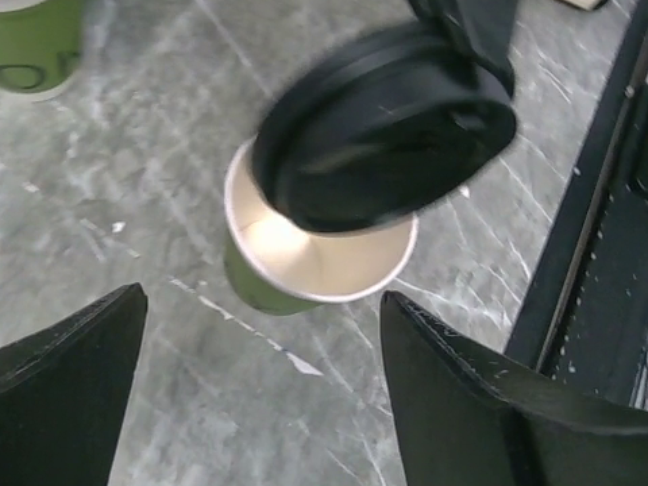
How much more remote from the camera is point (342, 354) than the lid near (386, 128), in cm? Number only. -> 19
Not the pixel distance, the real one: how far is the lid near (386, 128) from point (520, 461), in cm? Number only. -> 9
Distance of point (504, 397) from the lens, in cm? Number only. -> 8
